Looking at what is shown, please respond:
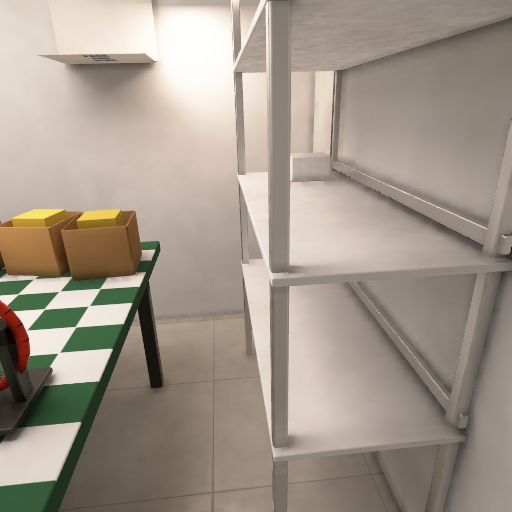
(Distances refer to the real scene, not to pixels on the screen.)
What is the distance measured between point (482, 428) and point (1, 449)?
3.225 feet

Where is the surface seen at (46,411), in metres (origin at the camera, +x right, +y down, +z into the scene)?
(-0.424, 0.315, 0.741)

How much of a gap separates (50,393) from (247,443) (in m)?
0.987

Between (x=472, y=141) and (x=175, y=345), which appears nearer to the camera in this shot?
(x=472, y=141)

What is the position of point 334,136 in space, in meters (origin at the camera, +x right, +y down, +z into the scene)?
(0.360, -0.548, 1.681)

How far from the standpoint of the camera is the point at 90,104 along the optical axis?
6.394 ft

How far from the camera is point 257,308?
1.453 meters

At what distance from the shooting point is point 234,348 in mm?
2153

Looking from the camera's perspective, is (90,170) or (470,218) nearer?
(470,218)

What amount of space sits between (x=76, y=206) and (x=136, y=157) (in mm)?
464

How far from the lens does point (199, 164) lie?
2.120 m

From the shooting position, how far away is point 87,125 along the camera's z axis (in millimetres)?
1985

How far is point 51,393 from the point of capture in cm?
78.8

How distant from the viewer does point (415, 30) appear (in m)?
0.770

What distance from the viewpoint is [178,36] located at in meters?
1.874

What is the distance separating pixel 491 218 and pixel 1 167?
7.586 feet

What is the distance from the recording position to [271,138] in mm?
598

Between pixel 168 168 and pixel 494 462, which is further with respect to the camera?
pixel 168 168

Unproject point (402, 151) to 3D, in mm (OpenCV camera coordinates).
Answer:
(442, -316, 1106)

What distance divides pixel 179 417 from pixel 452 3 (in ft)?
5.637

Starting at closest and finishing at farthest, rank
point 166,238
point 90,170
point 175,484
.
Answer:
point 175,484
point 90,170
point 166,238

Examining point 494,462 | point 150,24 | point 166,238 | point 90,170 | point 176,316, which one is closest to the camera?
point 494,462

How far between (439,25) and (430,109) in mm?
250
